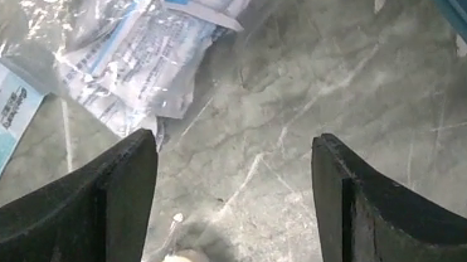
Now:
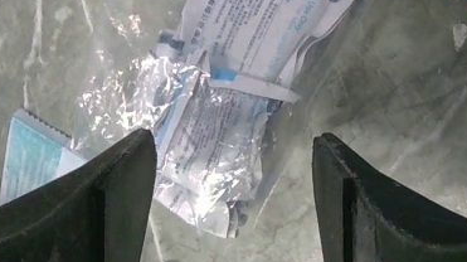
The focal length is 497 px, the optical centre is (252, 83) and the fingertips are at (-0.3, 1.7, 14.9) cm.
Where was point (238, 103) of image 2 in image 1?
[187, 25]
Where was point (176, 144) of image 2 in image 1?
[120, 56]
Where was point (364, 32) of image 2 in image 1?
out of view
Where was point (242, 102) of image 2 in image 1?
[191, 25]
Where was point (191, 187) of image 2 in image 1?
[127, 98]
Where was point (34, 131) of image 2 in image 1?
out of view
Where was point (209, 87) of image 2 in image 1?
[162, 8]
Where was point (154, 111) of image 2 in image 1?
[101, 24]
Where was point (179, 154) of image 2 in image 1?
[120, 66]
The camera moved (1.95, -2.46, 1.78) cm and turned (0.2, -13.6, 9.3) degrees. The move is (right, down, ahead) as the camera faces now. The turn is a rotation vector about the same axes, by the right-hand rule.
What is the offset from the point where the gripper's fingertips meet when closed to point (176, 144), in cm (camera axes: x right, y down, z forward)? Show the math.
Same point in image 1: (120, 56)
Lens distortion: small
Corrected for the turn = (120, 56) rotated by (-0.2, 13.6, -9.3) degrees = (238, 70)
Shift in y = 70 − 144 = -74 px
Pixels from centre = 70 − 83 = -13 px
Depth = (focal length × move down − pixels from centre × move ahead) ÷ shift = (497 × (-2.46) − (-13) × 1.78) ÷ (-74) = (-1222.62 − (-23.14)) ÷ (-74) = -1199.48 ÷ (-74) = 16.2 cm
Right of the camera = (x − centre x) × depth ÷ focal length = (176 − 252) × 16.2 ÷ 497 = -2.5 cm
Down from the camera = (y − centre y) × depth ÷ focal length = (144 − 83) × 16.2 ÷ 497 = 2.0 cm
From the fingertips = (right, down, depth) − fingertips = (-2.5, 2.0, 16.2) − (-0.3, 1.7, 14.9) = (-2.2, 0.3, 1.3) cm
Between the fingers? maybe
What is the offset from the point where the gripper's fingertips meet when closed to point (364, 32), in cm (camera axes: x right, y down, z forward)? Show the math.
Same point in image 1: out of view, so can't triangulate
Depth by eye ≈ 15.0 cm
Right of the camera = (x − centre x) × depth ÷ focal length = (364 − 252) × 15.0 ÷ 497 = 3.4 cm
Down from the camera = (y − centre y) × depth ÷ focal length = (32 − 83) × 15.0 ÷ 497 = -1.5 cm
From the fingertips = (right, down, depth) − fingertips = (3.4, -1.5, 15.0) − (-0.3, 1.7, 14.9) = (3.7, -3.2, 0.1) cm
Between the fingers? no
